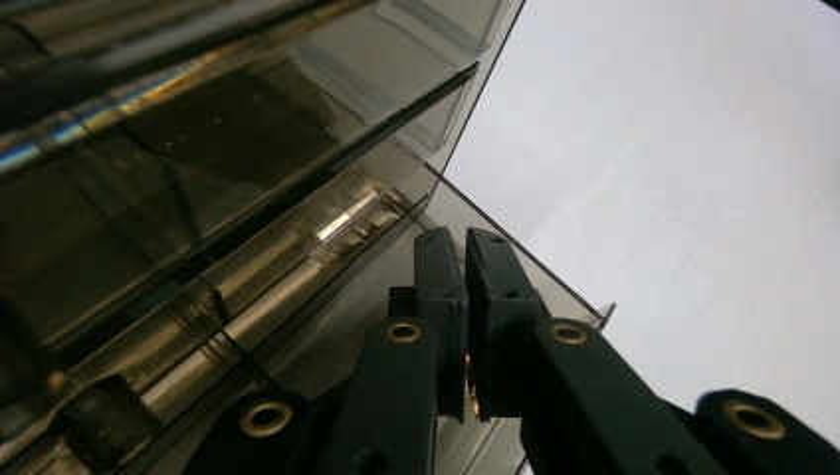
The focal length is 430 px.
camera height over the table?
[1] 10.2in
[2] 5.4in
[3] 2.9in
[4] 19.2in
[2]
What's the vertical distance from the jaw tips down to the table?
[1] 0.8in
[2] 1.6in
[2]
